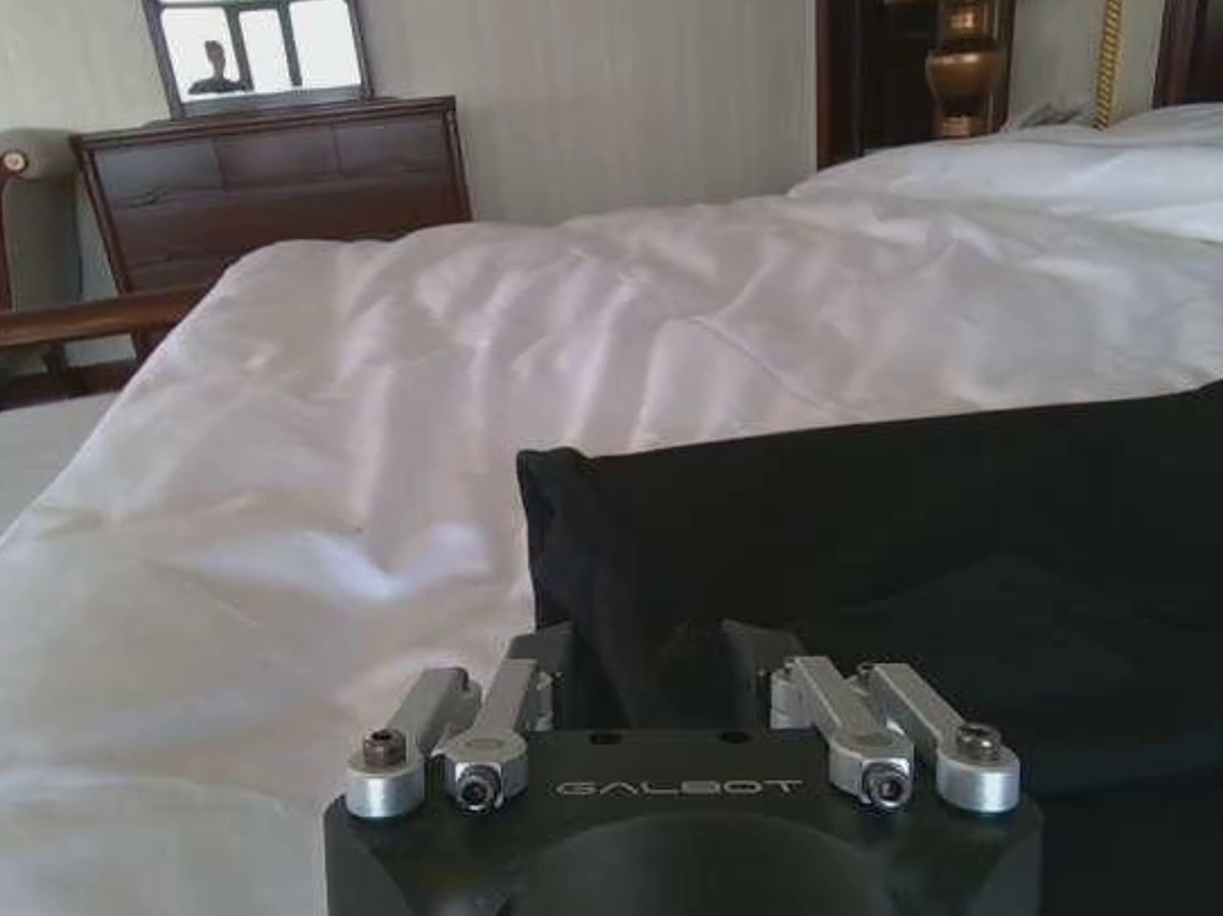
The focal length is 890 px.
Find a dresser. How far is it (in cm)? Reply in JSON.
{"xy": [190, 195], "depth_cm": 278.5}
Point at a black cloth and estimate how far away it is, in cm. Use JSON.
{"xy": [1093, 571], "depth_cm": 35.0}
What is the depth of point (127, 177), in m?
2.72
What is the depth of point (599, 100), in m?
3.52
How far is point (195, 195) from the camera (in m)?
2.79
